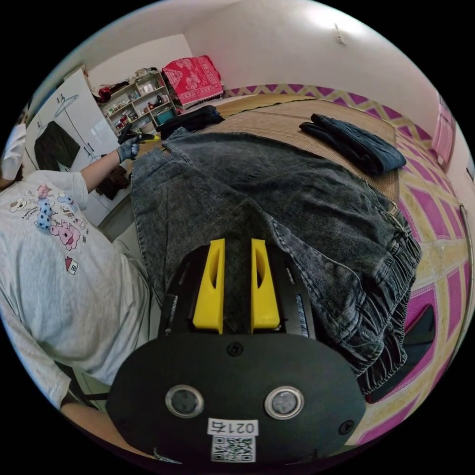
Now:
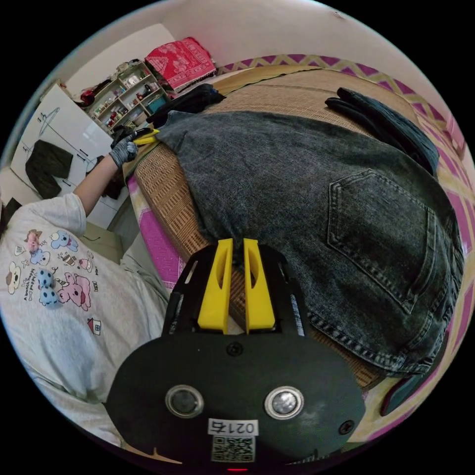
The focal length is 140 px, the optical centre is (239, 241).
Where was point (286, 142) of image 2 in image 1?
[257, 157]
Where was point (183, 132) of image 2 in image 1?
[186, 145]
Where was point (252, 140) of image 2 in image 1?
[234, 155]
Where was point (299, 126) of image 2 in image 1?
[270, 147]
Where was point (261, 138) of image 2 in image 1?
[241, 155]
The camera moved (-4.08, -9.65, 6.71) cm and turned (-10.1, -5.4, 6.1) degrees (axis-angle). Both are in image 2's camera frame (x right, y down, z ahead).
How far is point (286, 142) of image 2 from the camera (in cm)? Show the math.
In image 1: (257, 157)
Lens distortion: too large to triangulate
Estimated depth ≈ 22.3 cm
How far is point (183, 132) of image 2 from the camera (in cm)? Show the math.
In image 1: (186, 145)
Lens distortion: too large to triangulate
Estimated depth ≈ 38.2 cm
